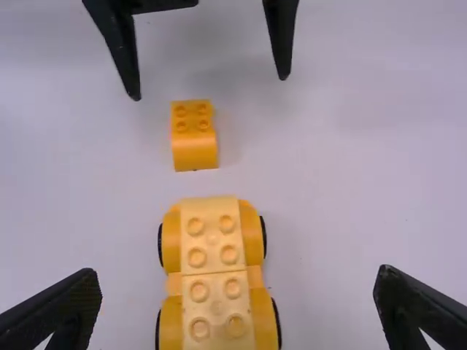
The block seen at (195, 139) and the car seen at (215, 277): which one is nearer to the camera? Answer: the car
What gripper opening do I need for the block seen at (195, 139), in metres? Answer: roughly 0.032 m
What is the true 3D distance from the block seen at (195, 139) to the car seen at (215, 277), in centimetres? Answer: roughly 10.1 cm
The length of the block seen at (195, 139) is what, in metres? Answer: roughly 0.055 m
